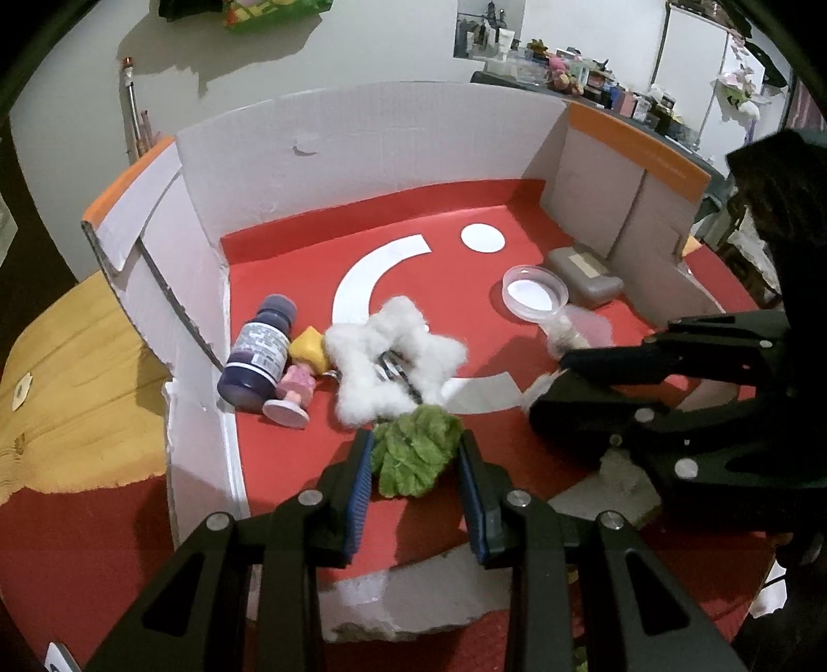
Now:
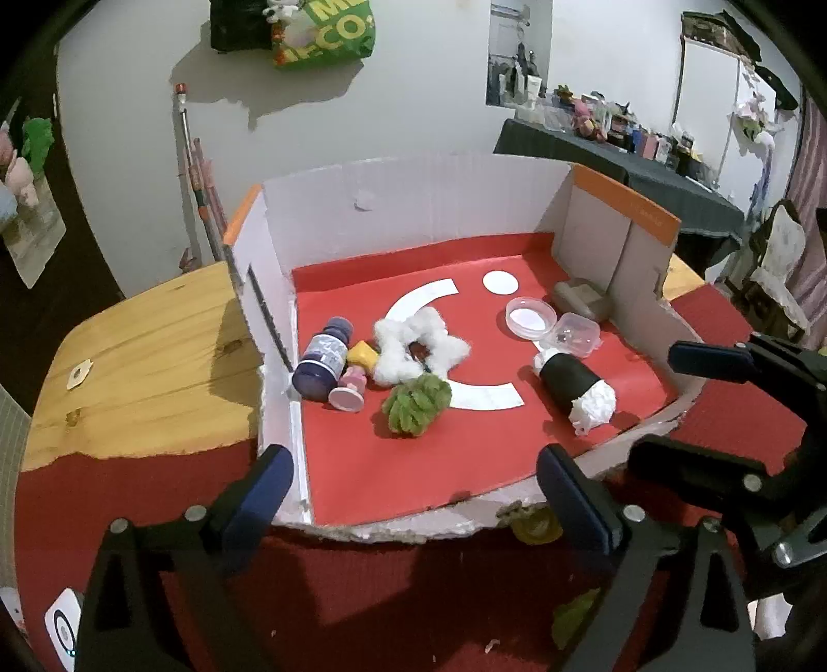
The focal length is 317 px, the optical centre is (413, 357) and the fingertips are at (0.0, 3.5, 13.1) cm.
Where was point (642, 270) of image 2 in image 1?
[658, 230]
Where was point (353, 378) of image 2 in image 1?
[295, 384]
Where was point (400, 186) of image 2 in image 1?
[352, 121]
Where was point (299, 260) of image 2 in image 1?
[228, 224]
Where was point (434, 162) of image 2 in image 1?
[394, 91]
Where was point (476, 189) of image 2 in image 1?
[449, 125]
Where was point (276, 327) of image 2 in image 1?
[193, 319]
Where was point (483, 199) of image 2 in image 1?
[458, 136]
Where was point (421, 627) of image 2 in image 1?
out of view
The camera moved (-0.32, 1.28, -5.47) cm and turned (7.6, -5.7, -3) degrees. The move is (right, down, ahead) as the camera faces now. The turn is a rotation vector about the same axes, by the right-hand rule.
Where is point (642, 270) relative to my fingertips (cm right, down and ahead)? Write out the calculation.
In image 1: (658, 230)
Lens distortion: too large to triangulate
Depth by eye ~ 19.8 cm
Right of the camera ~ 18.3 cm
Down from the camera ~ -7.0 cm
Offset = (right, down, depth) - fingertips = (18.3, -7.0, 19.8) - (0.0, 3.5, 13.1) = (18.3, -10.5, 6.7) cm
Would the fingertips close on that exact spot? no
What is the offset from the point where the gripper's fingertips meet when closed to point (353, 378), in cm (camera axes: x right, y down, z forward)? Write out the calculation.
In image 1: (295, 384)
Lens distortion: small
With the camera's turn undone = (295, 384) rotated by (-7.6, 5.7, 3) degrees = (326, 420)
Shift in y = 420 - 378 = 42 px
Pixels from centre = 420 - 357 = 63 px
Depth = (focal length * move down - pixels from centre * move ahead) / shift = (317 * 1.28 - 63 * (-5.47)) / 42 = (405.76 - (-344.61)) / 42 = 750.37 / 42 = 17.9 cm
Right of the camera = (x - centre x) * depth / focal length = (353 - 413) * 17.9 / 317 = -3.4 cm
Down from the camera = (y - centre y) * depth / focal length = (378 - 357) * 17.9 / 317 = 1.2 cm
Offset = (right, down, depth) - fingertips = (-3.4, 1.2, 17.9) - (0.0, 3.5, 13.1) = (-3.4, -2.3, 4.8) cm
Would the fingertips close on that exact spot? no
